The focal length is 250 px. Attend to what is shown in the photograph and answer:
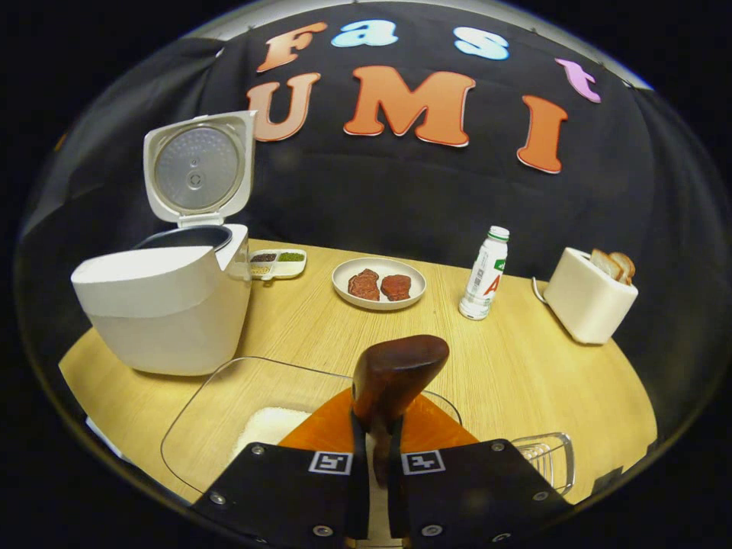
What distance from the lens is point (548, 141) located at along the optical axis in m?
0.475

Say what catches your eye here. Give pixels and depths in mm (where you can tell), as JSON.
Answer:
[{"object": "white rice cooker", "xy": [167, 313], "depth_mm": 183}, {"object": "wire chopstick holder", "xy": [549, 455]}, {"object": "clear glass dish", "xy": [212, 403]}, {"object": "white bottle", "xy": [486, 273], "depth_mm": 402}, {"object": "dark wooden spoon", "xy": [398, 370], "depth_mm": 69}, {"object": "small seasoning tray", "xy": [274, 264], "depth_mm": 611}]

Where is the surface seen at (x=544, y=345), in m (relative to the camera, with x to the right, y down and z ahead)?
(0.336, 0.150, 0.352)

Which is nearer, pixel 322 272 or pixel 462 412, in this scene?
pixel 462 412

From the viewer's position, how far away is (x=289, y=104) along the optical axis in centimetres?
59.9

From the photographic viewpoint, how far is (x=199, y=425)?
0.600 feet

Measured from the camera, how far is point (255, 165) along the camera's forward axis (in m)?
0.743

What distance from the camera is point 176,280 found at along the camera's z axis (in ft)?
0.590

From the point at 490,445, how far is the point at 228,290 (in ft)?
1.026

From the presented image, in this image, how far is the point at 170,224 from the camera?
38.8cm

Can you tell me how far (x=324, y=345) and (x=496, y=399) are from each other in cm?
27.0

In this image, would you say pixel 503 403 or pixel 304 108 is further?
pixel 304 108

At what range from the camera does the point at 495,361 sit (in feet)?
1.071

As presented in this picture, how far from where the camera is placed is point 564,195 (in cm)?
54.3

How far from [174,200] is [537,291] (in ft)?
2.916

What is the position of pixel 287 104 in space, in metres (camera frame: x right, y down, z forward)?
(-0.270, -0.648, 0.599)

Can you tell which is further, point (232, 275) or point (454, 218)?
point (454, 218)

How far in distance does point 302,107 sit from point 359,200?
1.411 ft
